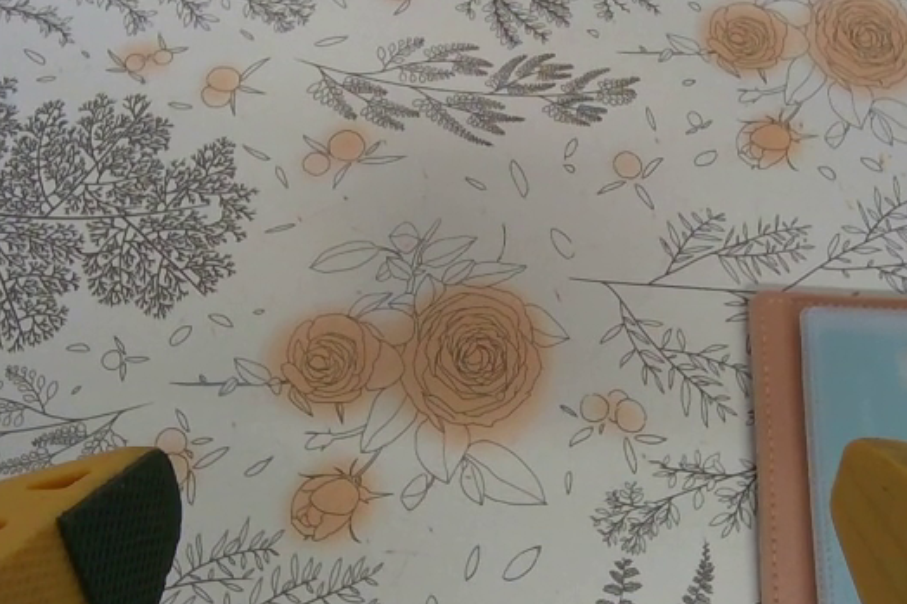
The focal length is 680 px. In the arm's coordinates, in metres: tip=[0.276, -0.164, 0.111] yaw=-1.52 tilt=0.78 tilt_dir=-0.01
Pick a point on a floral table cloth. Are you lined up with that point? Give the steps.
Floral table cloth: pixel (390, 142)
Where the gripper would land, going straight down: (483, 471)
Gap right in the picture ≈ -0.030 m
Gap up in the picture ≈ 0.100 m
Picture right, in the arm's axes = (cos(yaw), sin(yaw)) = (cos(-1.52), sin(-1.52)) = (0.051, -0.999)
Picture up, in the arm's axes = (-sin(yaw), cos(yaw)) = (0.999, 0.051)
Move = gap right * picture right + gap up * picture up = -0.030 * (0.051, -0.999) + 0.100 * (0.999, 0.051) = (0.098, 0.035) m
New position = tip + move = (0.276, -0.164) + (0.098, 0.035) = (0.374, -0.129) m
Length of the move = sqrt(0.098^2 + 0.035^2) = 0.104 m
Lined up (within 0.02 m)? 0.104 >= 0.02, so no
